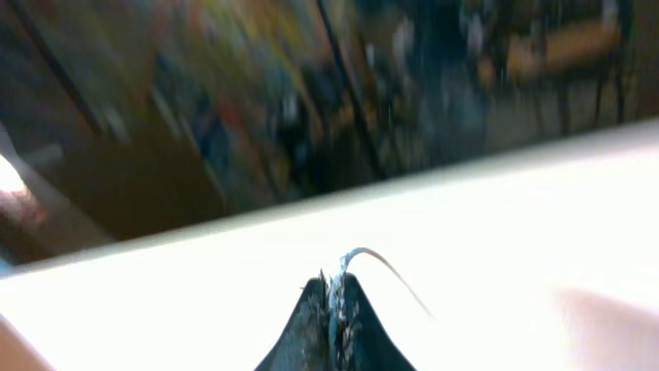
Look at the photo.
Which is more close to camera, point (627, 32) or point (151, 156)? Point (627, 32)
Report the depth value at point (463, 75). About 46.2 inches
What distance is point (395, 117) from the camera at? About 50.9 inches
What's the z-distance of point (173, 197) from the camera? About 54.2 inches
Determine whether point (473, 69) is located at a distance greater than 100 inches from the camera. Nope
